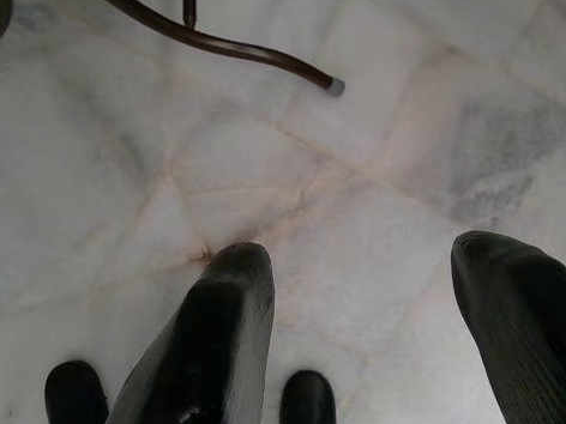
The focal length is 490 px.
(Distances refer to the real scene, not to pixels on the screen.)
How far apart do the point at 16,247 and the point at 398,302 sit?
0.56m

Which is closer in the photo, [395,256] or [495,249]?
[495,249]

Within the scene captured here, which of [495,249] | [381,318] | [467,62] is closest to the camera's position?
[495,249]

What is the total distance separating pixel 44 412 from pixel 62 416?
0.06 m

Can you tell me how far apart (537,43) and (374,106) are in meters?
0.30

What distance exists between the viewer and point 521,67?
2.483ft

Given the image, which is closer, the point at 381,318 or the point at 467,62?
the point at 381,318

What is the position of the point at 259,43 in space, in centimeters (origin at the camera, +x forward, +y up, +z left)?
(78.7, 27.3, 3.7)

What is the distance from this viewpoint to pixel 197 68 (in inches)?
30.71

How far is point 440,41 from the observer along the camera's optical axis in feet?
2.55

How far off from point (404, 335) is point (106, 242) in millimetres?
445

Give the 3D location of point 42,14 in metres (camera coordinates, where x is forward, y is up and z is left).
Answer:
(0.849, 0.336, 0.408)

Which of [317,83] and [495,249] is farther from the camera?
[317,83]

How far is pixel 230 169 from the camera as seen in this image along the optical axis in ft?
2.41

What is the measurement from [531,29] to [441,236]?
0.40 meters

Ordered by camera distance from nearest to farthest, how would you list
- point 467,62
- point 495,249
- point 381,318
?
point 495,249 → point 381,318 → point 467,62

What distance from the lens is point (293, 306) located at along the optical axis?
0.68 meters

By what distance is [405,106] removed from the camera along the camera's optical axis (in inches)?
29.26

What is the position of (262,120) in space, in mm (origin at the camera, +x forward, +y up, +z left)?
(751, 141, 31)

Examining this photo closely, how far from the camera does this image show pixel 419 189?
0.71m

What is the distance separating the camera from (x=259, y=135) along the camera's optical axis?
0.74m

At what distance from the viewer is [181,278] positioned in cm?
70.1

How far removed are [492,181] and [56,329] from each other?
0.66m
